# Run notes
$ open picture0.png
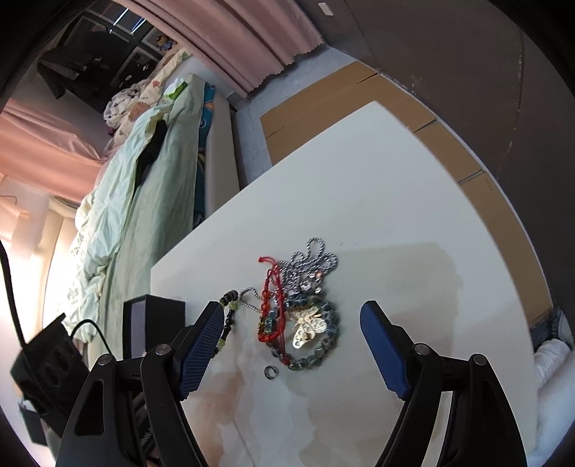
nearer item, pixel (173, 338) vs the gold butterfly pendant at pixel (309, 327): the gold butterfly pendant at pixel (309, 327)
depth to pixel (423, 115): 59.5cm
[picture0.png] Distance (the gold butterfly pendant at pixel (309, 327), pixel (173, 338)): 18.2cm
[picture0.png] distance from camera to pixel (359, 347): 14.1cm
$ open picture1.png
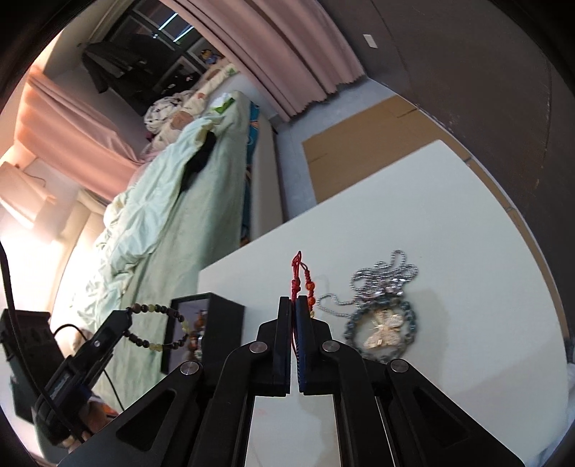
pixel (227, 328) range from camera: 24.8cm
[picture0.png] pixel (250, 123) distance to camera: 117.4cm
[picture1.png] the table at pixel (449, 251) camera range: 16.3cm
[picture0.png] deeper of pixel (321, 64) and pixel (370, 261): pixel (321, 64)
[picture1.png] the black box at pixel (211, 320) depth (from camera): 23.2cm
